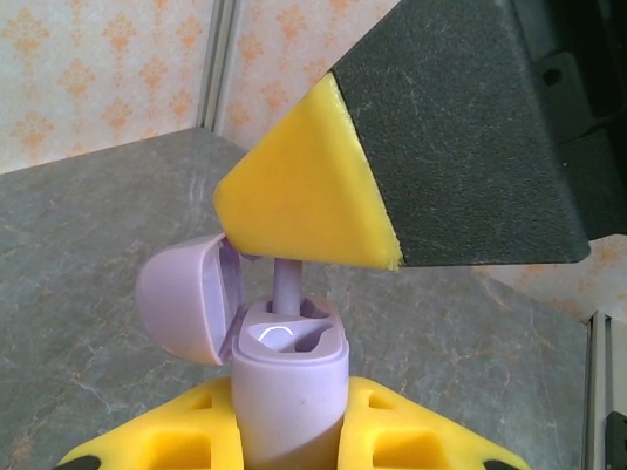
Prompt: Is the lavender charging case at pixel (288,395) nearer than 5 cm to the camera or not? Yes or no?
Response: no

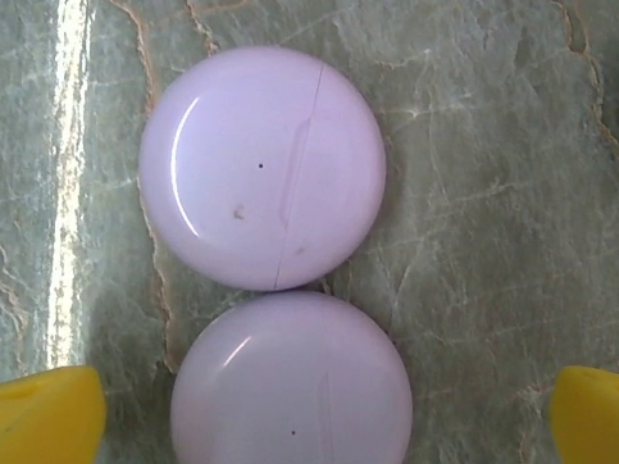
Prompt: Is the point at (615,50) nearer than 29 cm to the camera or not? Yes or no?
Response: yes

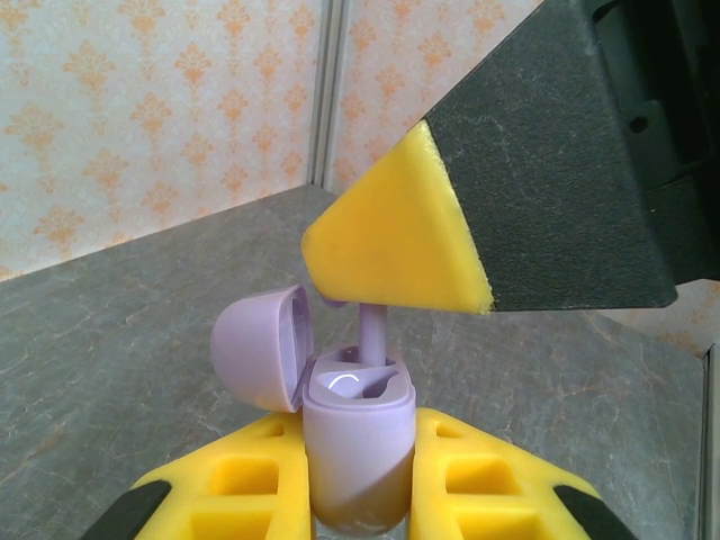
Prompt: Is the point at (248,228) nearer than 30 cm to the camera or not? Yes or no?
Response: no

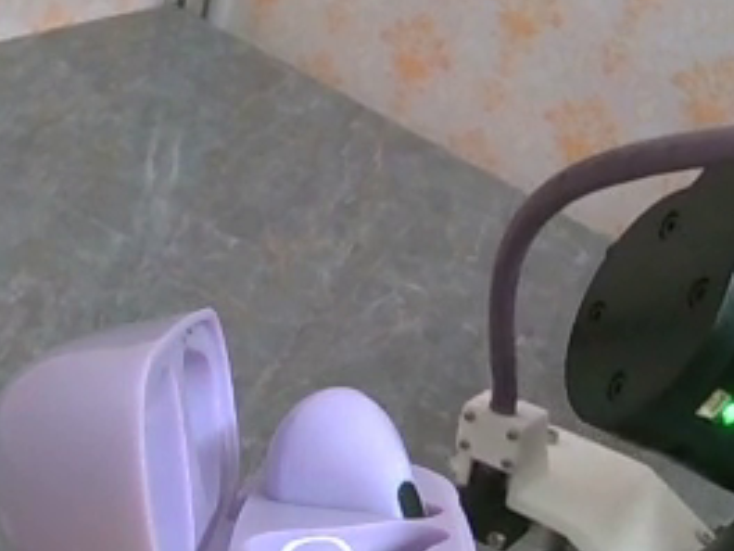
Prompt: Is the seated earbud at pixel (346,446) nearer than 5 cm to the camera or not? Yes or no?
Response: no

